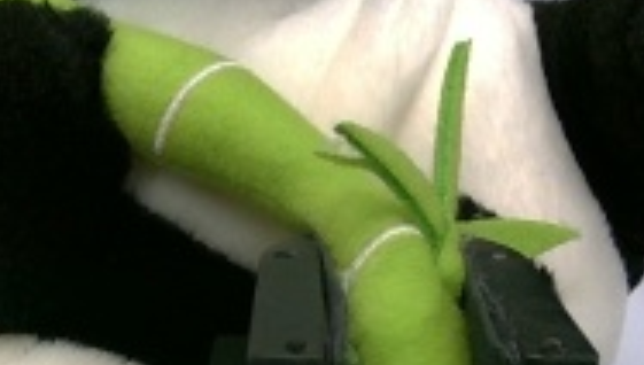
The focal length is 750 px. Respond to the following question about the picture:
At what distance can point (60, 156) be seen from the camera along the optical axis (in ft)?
0.456

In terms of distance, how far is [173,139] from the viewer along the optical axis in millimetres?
137

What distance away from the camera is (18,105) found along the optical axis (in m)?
0.122

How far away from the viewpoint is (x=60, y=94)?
13.0 cm

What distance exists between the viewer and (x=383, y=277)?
102 millimetres

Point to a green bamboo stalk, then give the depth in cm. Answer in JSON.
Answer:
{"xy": [404, 363], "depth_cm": 9.1}

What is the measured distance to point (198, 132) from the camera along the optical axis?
0.131 meters
